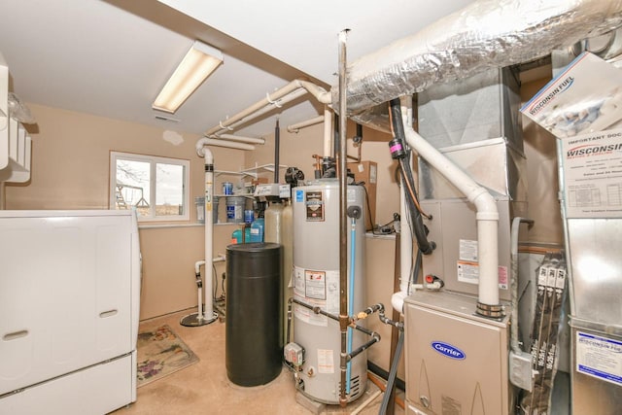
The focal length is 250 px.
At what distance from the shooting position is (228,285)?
2.18 m

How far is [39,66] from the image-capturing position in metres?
1.96

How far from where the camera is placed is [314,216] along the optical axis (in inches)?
73.2

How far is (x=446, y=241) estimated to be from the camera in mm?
1446

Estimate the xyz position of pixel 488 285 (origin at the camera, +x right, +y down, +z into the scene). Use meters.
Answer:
(0.80, 0.35, 1.13)

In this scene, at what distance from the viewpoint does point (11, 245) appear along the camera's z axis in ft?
5.05

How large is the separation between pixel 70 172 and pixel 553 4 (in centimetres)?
420

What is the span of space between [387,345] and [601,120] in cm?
197

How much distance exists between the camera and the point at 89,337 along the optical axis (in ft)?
5.82

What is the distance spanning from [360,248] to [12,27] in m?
2.62

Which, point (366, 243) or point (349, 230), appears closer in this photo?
point (349, 230)

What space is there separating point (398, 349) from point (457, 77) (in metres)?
1.55

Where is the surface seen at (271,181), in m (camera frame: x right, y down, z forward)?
(-0.59, -0.39, 3.73)

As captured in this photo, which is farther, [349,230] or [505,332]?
[349,230]

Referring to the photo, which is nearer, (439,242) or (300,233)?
(439,242)

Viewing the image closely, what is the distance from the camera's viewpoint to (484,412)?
109 centimetres

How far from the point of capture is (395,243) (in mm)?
2062

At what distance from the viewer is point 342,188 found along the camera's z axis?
4.60 ft

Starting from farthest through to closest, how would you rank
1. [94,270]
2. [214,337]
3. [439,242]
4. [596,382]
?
[214,337]
[94,270]
[439,242]
[596,382]

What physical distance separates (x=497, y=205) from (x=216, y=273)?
12.2ft

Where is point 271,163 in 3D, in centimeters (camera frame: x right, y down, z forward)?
(-57, -64, 363)

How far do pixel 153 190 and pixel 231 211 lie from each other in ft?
3.61

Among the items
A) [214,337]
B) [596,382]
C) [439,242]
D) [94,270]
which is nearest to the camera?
[596,382]
